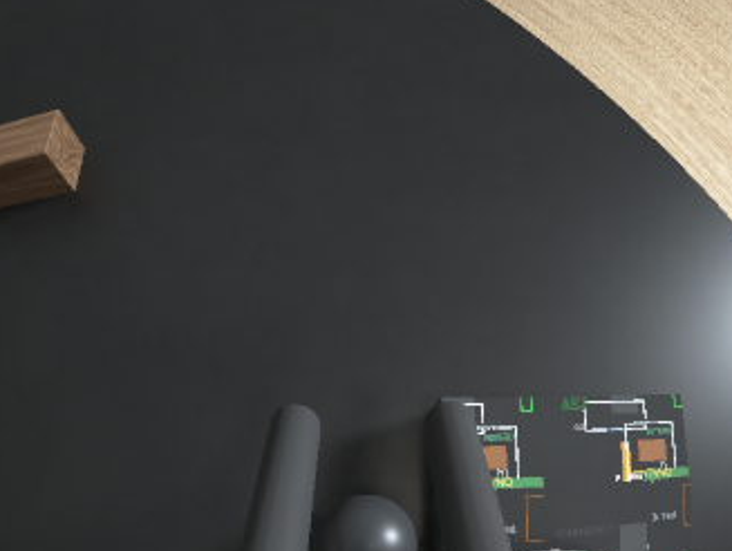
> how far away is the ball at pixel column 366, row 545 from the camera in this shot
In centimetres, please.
18.5
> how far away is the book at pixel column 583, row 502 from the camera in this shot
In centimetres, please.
20.1
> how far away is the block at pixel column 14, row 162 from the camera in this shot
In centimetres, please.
27.0
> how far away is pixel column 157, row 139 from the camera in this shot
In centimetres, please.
32.3
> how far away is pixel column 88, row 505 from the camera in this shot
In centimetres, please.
22.8
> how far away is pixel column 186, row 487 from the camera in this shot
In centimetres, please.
23.3
